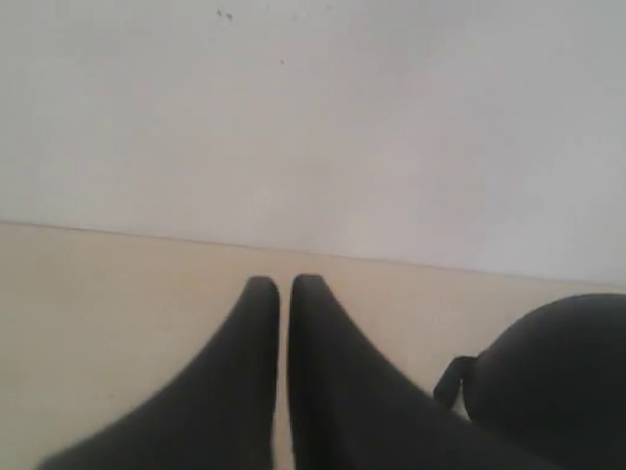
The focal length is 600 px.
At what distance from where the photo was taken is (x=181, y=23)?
0.55 meters

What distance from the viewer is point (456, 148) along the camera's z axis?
0.70 metres

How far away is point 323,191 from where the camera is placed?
0.73 metres

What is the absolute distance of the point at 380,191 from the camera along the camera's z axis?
737 millimetres

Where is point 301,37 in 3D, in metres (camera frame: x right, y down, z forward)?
(-0.011, -0.192, 0.572)

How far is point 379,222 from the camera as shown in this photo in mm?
778

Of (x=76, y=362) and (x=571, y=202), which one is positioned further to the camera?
(x=571, y=202)

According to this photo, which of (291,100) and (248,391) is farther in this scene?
(291,100)

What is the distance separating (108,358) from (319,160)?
0.31m

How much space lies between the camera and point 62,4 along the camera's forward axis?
0.52 metres

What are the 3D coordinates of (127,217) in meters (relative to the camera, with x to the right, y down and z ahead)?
(-0.226, -0.022, 0.727)

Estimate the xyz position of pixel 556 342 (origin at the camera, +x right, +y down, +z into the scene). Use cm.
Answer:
(14.3, 6.2, 36.9)

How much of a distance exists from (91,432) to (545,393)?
0.42m

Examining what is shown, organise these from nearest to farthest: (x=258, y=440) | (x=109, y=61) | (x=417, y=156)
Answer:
(x=258, y=440) < (x=109, y=61) < (x=417, y=156)

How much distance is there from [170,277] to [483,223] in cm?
40.5

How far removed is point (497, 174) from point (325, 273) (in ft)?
0.81

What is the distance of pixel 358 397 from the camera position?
2.95 inches

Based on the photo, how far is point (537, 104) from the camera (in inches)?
25.98

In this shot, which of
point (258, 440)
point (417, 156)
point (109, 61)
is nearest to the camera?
point (258, 440)

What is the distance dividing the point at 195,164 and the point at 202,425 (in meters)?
0.63

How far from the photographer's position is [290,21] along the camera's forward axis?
1.833 feet

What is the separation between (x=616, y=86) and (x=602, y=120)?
46mm
